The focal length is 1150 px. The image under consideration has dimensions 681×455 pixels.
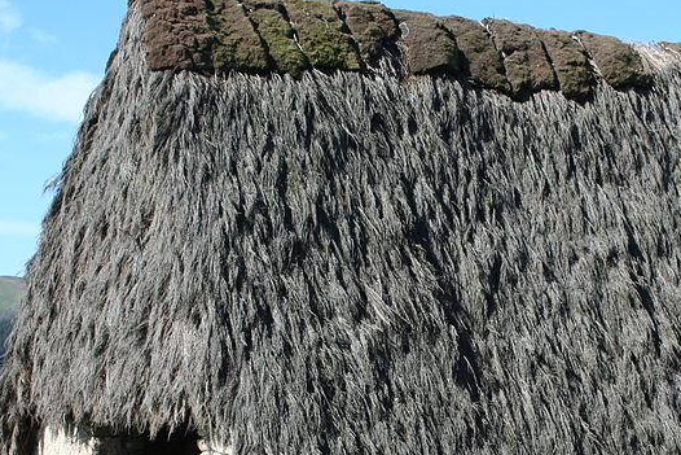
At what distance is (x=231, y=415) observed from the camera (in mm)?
8222

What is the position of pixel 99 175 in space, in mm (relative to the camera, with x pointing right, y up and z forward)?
(-2149, 455, 10541)

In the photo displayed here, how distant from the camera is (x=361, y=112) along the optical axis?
10408 mm

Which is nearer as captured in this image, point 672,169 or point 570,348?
point 570,348

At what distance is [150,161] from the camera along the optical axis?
965 cm

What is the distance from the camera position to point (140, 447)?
34.2 feet

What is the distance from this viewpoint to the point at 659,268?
10.6 meters

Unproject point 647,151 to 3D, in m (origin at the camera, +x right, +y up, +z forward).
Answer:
(3.10, 0.78, 11.45)

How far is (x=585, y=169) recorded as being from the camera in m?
11.0

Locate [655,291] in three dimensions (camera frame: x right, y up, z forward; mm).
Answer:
(2912, -580, 10398)

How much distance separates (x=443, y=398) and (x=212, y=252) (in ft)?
6.88

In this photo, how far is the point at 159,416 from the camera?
8.62 meters

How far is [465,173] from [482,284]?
1223mm

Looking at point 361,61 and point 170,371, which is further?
point 361,61

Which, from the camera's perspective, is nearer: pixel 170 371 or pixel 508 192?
pixel 170 371

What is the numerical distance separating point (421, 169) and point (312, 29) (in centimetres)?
172

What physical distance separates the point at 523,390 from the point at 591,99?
12.4ft

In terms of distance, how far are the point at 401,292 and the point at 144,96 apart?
278 centimetres

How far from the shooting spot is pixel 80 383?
9.66 metres

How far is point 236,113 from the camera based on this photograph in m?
9.87

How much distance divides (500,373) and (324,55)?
3436mm
